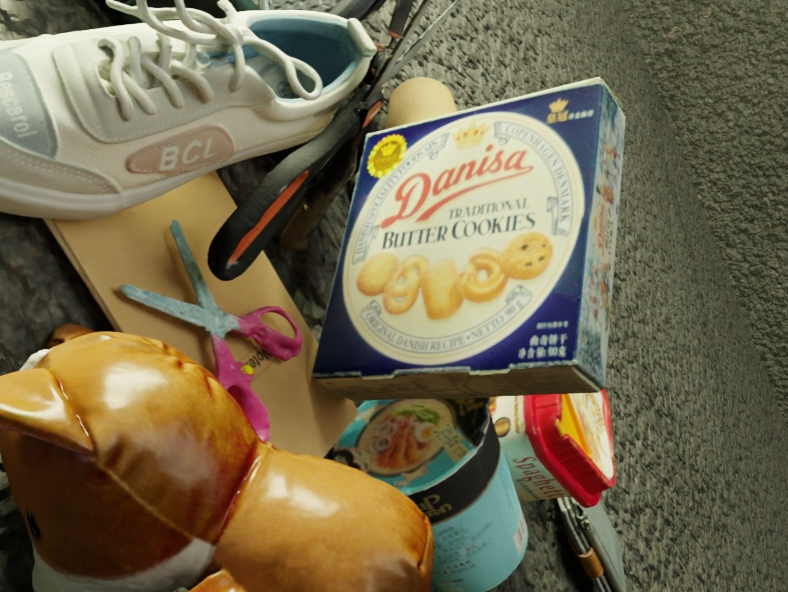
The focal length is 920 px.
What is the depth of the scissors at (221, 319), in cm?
49.7
